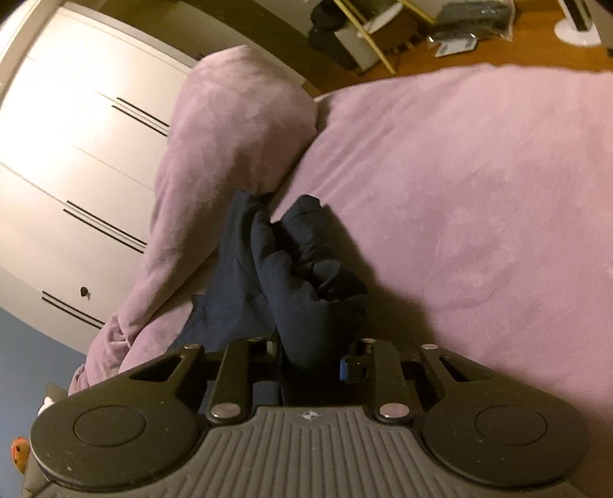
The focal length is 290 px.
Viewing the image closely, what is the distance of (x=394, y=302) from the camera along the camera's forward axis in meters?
0.186

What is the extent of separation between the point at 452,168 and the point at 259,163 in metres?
0.284

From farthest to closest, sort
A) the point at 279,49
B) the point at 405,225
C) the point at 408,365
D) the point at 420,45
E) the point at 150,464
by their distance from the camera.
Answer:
the point at 279,49, the point at 420,45, the point at 405,225, the point at 408,365, the point at 150,464

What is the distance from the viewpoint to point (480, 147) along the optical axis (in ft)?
0.560

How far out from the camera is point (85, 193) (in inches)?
57.90

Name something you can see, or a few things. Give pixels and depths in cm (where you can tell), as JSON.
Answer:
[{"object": "wardrobe", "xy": [77, 153], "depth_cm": 135.0}, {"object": "bedspread", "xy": [478, 191], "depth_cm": 16.2}, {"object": "duvet", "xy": [229, 126], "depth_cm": 37.1}, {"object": "wooden floor", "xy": [528, 53]}]

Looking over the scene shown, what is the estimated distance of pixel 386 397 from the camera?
62 mm

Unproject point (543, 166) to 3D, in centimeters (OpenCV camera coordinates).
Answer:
(14.3, -5.7, 12.4)

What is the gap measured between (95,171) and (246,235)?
194.7cm

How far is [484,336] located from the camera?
0.126 m

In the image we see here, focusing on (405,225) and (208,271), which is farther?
(208,271)

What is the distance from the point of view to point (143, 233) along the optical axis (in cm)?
174.1

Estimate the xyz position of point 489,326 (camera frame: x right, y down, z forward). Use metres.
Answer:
(0.094, 0.035, 0.126)

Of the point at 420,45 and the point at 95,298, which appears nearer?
the point at 420,45

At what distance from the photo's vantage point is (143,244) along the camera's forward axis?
175.9 cm

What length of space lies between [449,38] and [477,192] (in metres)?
1.541

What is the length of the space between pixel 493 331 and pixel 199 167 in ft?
1.324

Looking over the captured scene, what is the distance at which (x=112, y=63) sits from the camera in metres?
1.209
